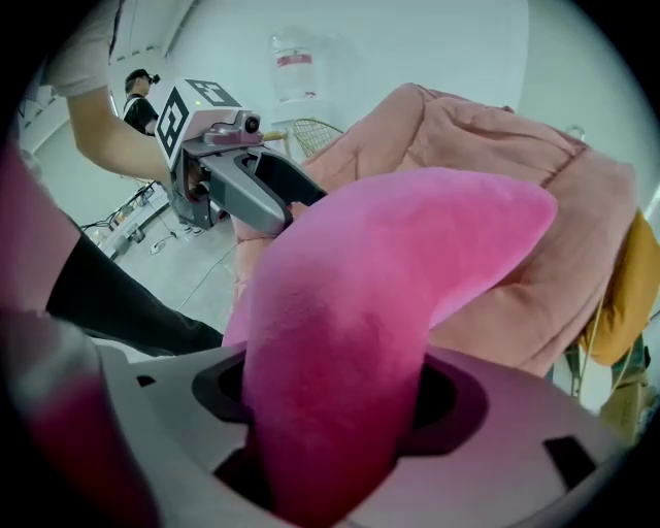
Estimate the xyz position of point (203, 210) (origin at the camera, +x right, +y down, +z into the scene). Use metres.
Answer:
(-0.147, -0.062, 0.139)

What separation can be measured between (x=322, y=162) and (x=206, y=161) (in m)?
0.402

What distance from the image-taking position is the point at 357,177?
43.6 cm

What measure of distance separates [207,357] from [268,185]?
7.40 inches

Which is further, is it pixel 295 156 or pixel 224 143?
pixel 295 156

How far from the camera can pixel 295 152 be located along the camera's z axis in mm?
747

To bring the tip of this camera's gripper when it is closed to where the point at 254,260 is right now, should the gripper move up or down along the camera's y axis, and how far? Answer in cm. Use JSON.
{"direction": "up", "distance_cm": 6.9}

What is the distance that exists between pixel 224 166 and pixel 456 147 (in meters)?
0.422

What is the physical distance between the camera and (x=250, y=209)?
0.104 meters

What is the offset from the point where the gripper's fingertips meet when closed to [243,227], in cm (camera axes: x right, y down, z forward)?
(-26.5, -16.8, 31.4)

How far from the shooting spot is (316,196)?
0.172 metres

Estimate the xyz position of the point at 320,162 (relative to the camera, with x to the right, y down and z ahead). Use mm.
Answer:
(-44, -311, 417)

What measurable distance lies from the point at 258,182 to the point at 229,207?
1.24 inches

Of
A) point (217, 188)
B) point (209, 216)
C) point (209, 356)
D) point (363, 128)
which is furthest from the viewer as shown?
point (363, 128)

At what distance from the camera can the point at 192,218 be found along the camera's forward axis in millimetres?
148

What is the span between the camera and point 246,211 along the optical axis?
10.6cm

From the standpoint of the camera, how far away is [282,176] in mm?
167

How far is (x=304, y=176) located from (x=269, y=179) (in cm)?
4.6

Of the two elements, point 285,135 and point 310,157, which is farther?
point 285,135

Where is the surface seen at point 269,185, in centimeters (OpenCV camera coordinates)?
(-8.1, -10.1, 17.4)

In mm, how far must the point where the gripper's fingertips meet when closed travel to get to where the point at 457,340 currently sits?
135

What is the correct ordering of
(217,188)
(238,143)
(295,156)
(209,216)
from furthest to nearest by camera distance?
(295,156), (209,216), (238,143), (217,188)

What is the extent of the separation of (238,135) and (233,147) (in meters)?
0.018

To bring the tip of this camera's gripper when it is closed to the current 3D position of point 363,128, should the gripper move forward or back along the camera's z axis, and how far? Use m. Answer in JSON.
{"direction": "forward", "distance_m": 0.259}

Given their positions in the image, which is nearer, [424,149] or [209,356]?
[209,356]

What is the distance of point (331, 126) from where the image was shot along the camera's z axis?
0.761 metres

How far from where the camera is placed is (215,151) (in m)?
0.098
